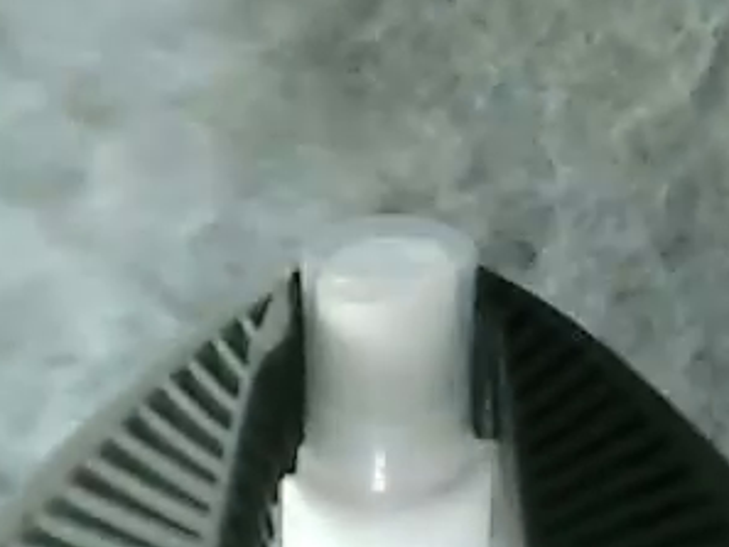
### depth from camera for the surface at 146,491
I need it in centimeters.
10.0

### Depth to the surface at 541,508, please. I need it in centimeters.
9.6

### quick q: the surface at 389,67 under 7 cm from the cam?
nope

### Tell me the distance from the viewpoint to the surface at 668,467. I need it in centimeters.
9.9

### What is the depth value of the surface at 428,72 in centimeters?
13.2

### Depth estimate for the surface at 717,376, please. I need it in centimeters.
14.4

